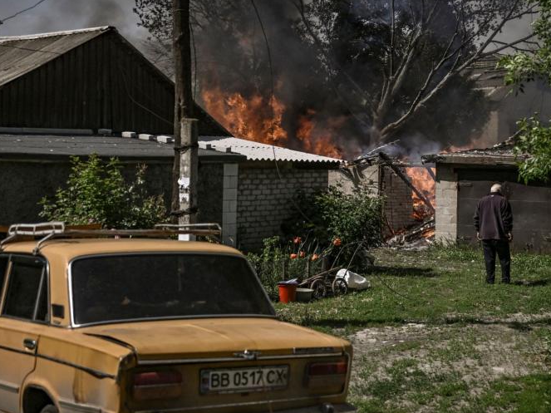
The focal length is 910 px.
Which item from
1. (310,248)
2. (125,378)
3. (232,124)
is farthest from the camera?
(232,124)

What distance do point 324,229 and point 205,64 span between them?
22793 mm

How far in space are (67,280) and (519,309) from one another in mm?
9531

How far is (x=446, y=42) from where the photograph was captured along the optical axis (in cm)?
4158

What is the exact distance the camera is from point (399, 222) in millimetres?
29038

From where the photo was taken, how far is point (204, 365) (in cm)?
528

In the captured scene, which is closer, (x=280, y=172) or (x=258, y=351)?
(x=258, y=351)

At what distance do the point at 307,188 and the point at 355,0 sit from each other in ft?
73.5

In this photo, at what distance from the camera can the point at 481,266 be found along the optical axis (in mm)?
20101

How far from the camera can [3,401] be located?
244 inches

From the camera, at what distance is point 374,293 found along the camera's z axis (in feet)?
50.8

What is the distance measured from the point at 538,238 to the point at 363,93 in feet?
66.2

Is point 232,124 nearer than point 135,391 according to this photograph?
No

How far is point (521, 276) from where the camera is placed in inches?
711

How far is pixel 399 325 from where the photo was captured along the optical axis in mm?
12517

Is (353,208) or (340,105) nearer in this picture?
(353,208)

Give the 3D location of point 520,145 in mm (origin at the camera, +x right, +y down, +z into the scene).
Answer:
(3551, -879, 13168)

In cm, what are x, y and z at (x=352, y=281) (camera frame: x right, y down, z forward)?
(136, 131, 1602)

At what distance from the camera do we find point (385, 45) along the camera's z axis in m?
41.7

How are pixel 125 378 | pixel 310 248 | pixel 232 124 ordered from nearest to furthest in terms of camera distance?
1. pixel 125 378
2. pixel 310 248
3. pixel 232 124

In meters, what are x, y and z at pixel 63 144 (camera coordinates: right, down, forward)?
(-4.01, -1.18, 17.45)

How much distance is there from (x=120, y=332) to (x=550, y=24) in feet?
30.3

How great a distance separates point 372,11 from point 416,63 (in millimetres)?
3240
